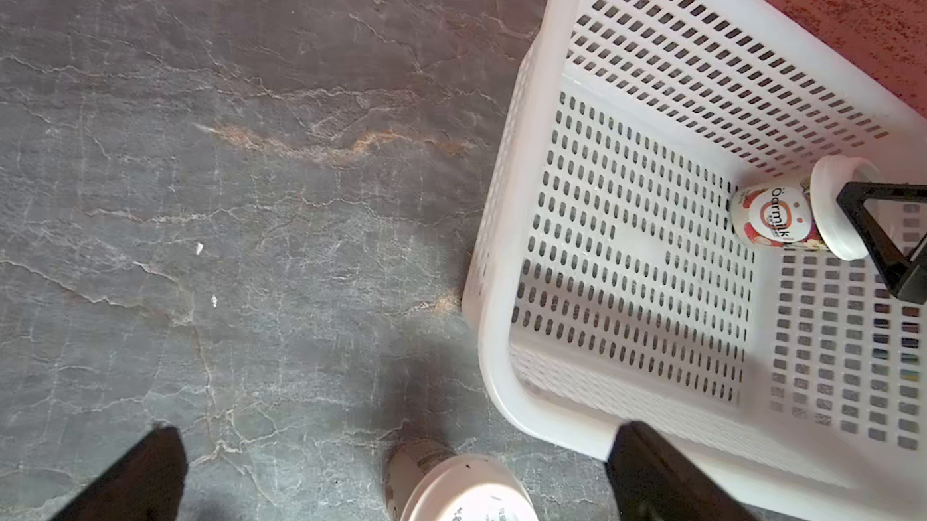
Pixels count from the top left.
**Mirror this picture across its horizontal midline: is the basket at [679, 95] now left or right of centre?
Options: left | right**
right

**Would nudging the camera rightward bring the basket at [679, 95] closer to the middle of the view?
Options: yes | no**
yes

